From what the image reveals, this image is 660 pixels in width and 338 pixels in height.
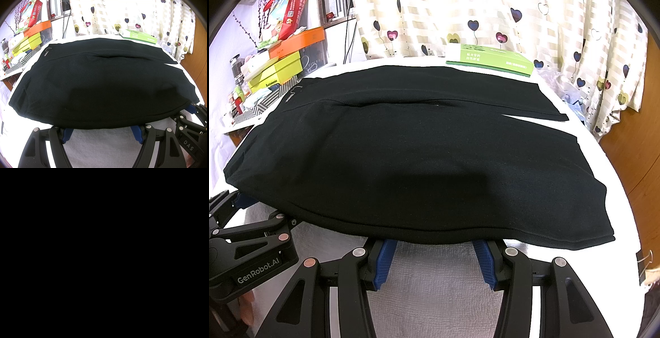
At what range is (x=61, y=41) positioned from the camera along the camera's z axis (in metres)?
0.370

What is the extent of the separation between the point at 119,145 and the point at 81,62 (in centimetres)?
18.2

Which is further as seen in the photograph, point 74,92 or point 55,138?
point 74,92

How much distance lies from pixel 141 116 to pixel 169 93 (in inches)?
3.72

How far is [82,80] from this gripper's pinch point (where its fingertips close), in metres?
0.064

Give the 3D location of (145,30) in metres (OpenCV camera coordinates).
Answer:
(0.376, -0.514, 0.479)

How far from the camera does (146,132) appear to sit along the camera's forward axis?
2.61 inches

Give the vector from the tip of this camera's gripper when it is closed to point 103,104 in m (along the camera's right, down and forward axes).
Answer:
(0.003, -0.012, -0.017)

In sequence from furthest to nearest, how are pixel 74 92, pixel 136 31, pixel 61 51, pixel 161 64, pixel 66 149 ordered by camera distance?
pixel 136 31 → pixel 61 51 → pixel 161 64 → pixel 74 92 → pixel 66 149

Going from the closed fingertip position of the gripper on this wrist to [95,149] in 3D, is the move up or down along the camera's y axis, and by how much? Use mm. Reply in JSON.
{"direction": "down", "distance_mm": 45}

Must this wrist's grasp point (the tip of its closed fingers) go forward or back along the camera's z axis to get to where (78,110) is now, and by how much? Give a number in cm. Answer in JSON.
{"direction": "back", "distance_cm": 2.4}

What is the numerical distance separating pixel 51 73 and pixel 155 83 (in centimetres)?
23.5

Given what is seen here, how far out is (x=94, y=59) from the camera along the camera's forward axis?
18.7 cm

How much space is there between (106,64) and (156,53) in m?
0.256

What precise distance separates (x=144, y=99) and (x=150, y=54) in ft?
0.725

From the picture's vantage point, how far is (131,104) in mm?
113

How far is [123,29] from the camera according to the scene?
1.265 ft

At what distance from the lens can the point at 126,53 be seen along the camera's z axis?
0.677 feet

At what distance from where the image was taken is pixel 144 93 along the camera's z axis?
126mm

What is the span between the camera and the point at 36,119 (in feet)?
0.294

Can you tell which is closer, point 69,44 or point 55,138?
point 55,138

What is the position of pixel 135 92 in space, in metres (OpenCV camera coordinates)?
(0.058, 0.005, 0.128)

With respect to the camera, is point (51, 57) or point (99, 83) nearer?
point (99, 83)

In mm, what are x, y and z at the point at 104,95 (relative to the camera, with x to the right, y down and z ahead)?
(4, 10, 124)

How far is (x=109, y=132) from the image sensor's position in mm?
100

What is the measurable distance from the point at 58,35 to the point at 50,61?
0.598 m

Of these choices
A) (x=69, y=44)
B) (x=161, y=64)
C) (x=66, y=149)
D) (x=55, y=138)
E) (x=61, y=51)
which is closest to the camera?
(x=55, y=138)
